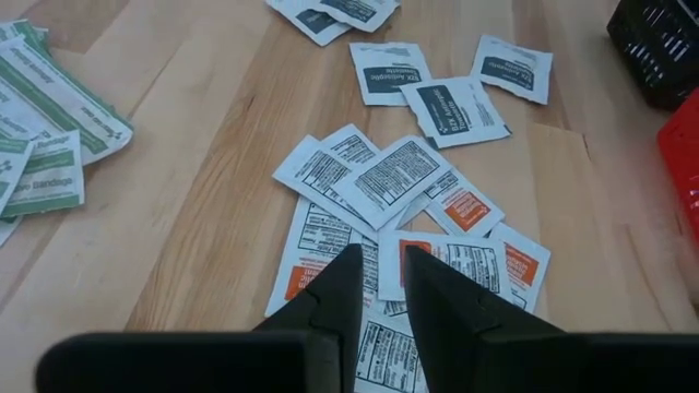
Which one is more distant from the lens: the spot at (133, 165) or the spot at (490, 167)?
[1] the spot at (490, 167) [2] the spot at (133, 165)
1

Depth to the scattered white packets located at (377, 180), please.
[1] 117 millimetres [2] 178 millimetres
2

Need to know the nearer one: the spot at (141, 59) or the spot at (58, 259).
[1] the spot at (141, 59) [2] the spot at (58, 259)
2

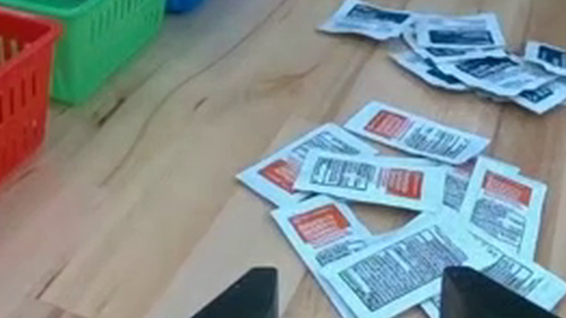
Which one is more distant from the lens: the spot at (137, 280) or the spot at (212, 310)?
[1] the spot at (137, 280) [2] the spot at (212, 310)
1

Depth to the spot at (182, 193), please.
[1] 606 millimetres [2] 298 millimetres
2

Need to know the nearer one: the spot at (219, 61) or the spot at (415, 193).
[1] the spot at (219, 61) [2] the spot at (415, 193)
2

